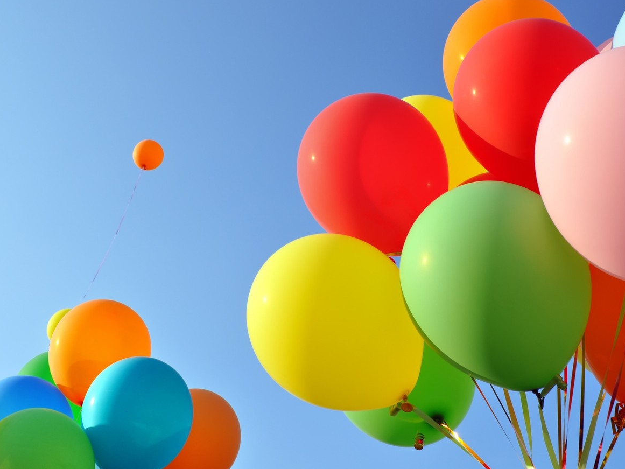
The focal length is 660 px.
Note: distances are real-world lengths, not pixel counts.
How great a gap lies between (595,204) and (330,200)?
1336 millimetres

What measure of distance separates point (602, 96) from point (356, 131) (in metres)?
1.24

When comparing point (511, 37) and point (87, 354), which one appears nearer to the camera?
point (511, 37)

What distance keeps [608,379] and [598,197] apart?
45.1 inches

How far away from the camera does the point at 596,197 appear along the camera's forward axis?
86.2 inches

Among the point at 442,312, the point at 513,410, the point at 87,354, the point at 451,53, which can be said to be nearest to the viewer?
the point at 442,312

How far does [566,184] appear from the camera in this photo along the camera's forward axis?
2253 mm

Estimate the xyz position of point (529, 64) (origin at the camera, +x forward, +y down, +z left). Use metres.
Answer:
(2.80, -0.73, -0.93)

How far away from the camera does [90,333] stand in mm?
4652

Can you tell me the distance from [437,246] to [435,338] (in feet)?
1.28

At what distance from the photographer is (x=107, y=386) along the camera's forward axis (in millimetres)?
3849

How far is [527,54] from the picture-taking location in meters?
2.82

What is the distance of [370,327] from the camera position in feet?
9.31

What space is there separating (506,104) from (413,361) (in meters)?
1.22

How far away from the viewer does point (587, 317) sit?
8.65 ft

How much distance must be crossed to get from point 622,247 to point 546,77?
36.4 inches

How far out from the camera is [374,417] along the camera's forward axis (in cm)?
372

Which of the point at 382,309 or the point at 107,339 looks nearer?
the point at 382,309

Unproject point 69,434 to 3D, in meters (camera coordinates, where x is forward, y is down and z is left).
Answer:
(3.59, 1.08, 1.32)

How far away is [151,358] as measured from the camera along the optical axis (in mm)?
4054

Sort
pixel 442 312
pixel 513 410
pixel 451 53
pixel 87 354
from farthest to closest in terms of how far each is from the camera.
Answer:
pixel 87 354 > pixel 451 53 > pixel 513 410 > pixel 442 312

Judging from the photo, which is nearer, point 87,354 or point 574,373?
point 574,373

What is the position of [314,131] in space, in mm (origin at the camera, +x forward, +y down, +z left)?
(3329, -522, -11)
